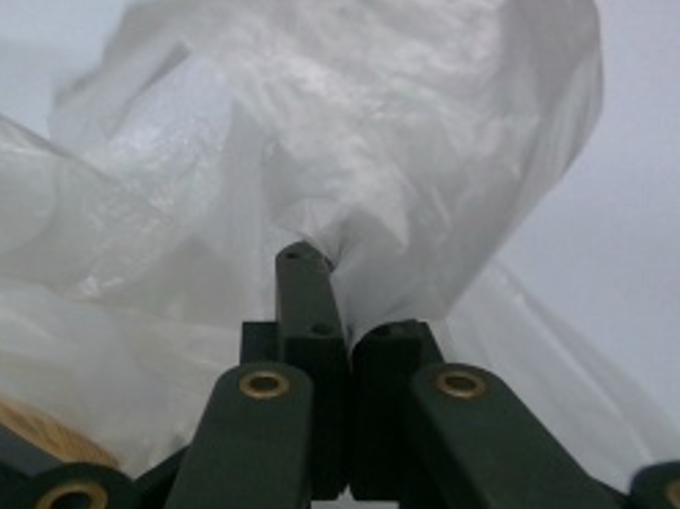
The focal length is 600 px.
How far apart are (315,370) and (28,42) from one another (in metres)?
0.238

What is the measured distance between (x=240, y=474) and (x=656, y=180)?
175mm

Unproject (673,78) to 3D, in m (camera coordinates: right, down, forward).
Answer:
(0.113, -0.060, 0.215)

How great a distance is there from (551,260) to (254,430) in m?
0.140

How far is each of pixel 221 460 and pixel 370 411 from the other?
0.027 meters

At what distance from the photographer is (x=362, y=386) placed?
0.266 feet

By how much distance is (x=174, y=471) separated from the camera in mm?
64

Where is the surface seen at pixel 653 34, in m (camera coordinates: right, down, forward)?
(0.115, -0.081, 0.230)

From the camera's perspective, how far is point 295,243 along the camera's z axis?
0.125 meters

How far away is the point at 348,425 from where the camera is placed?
0.275 feet

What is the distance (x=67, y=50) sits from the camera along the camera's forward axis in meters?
0.244

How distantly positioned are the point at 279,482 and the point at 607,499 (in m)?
0.030

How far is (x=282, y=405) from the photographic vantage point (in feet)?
0.226

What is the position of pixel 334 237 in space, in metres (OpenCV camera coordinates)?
(-0.001, -0.003, 0.122)

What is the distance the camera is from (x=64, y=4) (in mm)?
265

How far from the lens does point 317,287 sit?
0.096 metres

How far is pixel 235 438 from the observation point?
2.48 inches
